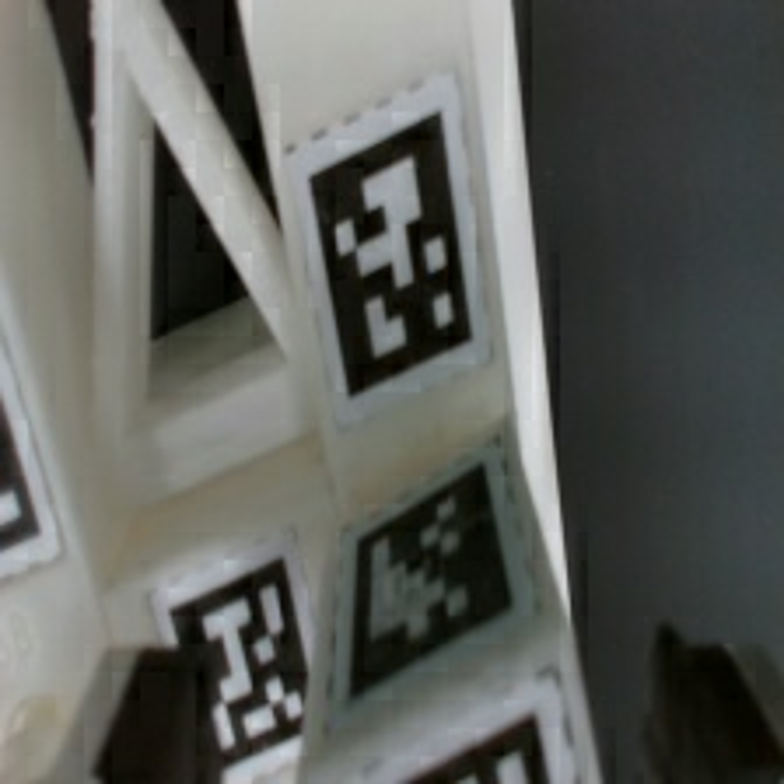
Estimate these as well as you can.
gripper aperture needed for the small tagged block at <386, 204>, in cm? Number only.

2.6

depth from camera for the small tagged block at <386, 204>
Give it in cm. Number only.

8.4

